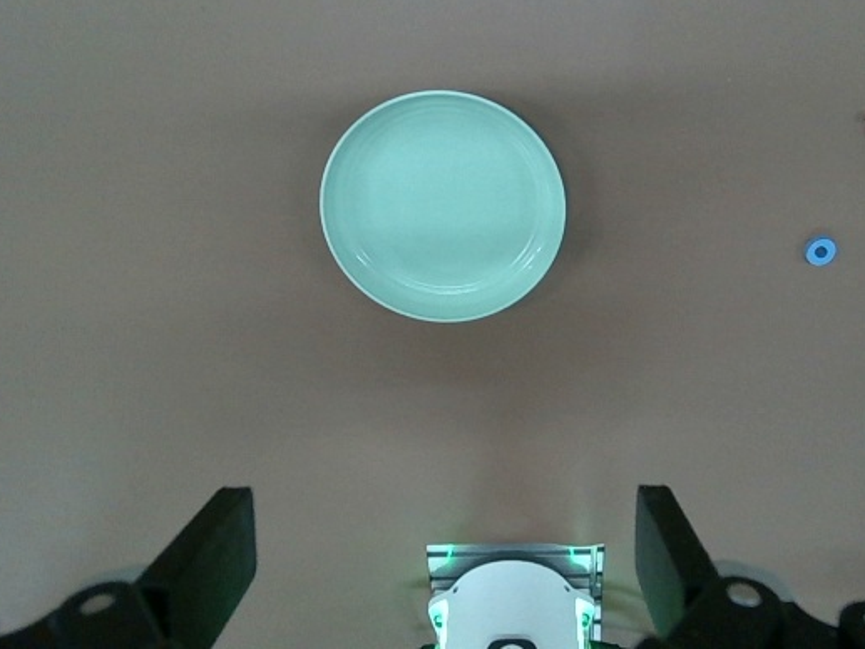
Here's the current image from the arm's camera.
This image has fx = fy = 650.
Query: In which lateral direction, left or right, does the green plate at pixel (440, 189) sit relative to the gripper?
Result: left
Query: To center the gripper's aim on the green plate, which vertical direction in the camera picture?
Result: up
Query: How far should I advance the hand so its fingertips are level with the green plate? Round it.
Result: about 38 cm
